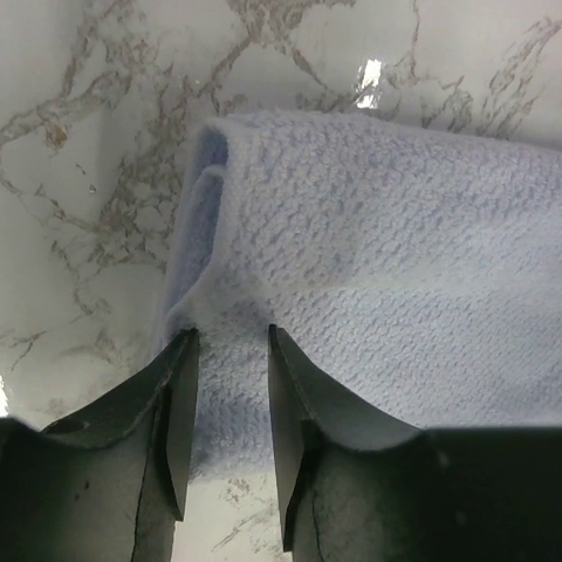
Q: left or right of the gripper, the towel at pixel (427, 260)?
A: right
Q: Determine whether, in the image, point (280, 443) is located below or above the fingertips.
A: below
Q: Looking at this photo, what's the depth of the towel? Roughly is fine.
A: 150 mm
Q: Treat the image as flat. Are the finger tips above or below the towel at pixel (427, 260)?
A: below
